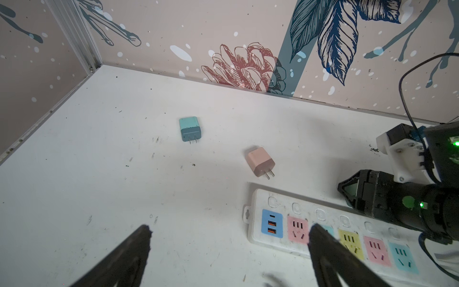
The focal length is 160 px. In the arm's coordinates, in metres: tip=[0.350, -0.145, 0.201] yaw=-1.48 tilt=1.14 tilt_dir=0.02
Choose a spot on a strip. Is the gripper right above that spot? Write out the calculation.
Strip: pixel (296, 228)
Spot straight below the gripper: (207, 260)
Offset right in the image: about 0.136 m
Offset up in the image: about 0.036 m
Image right, in the arm's axes = (cos(yaw), sin(yaw)) = (cos(-1.48), sin(-1.48)) = (0.091, -0.996)
Image up, in the arm's axes = (-sin(yaw), cos(yaw)) = (0.996, 0.091)
Move = offset right * image right + offset up * image up = 0.136 * (0.091, -0.996) + 0.036 * (0.996, 0.091) = (0.048, -0.132) m
New position = tip + move = (0.350, -0.145) + (0.048, -0.132) = (0.398, -0.277) m
Distance to move = sqrt(0.048^2 + (-0.132)^2) = 0.140 m
Lined up (within 0.02 m)? 0.140 >= 0.02, so no
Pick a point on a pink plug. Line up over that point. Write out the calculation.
Pink plug: pixel (259, 161)
Spot straight below the gripper: (207, 260)
Offset right in the image: about 0.092 m
Offset up in the image: about 0.148 m
Image right, in the arm's axes = (cos(yaw), sin(yaw)) = (cos(-1.48), sin(-1.48)) = (0.091, -0.996)
Image up, in the arm's axes = (-sin(yaw), cos(yaw)) = (0.996, 0.091)
Move = offset right * image right + offset up * image up = 0.092 * (0.091, -0.996) + 0.148 * (0.996, 0.091) = (0.156, -0.078) m
New position = tip + move = (0.350, -0.145) + (0.156, -0.078) = (0.506, -0.223) m
Distance to move = sqrt(0.156^2 + (-0.078)^2) = 0.174 m
Already lined up (within 0.02 m)? 0.174 >= 0.02, so no
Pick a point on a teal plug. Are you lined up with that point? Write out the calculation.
Teal plug: pixel (190, 128)
Spot straight below the gripper: (207, 260)
Offset right in the image: about -0.053 m
Offset up in the image: about 0.216 m
Image right, in the arm's axes = (cos(yaw), sin(yaw)) = (cos(-1.48), sin(-1.48)) = (0.091, -0.996)
Image up, in the arm's axes = (-sin(yaw), cos(yaw)) = (0.996, 0.091)
Move = offset right * image right + offset up * image up = -0.053 * (0.091, -0.996) + 0.216 * (0.996, 0.091) = (0.210, 0.072) m
New position = tip + move = (0.350, -0.145) + (0.210, 0.072) = (0.560, -0.073) m
Distance to move = sqrt(0.210^2 + 0.072^2) = 0.222 m
Lined up (within 0.02 m)? 0.222 >= 0.02, so no
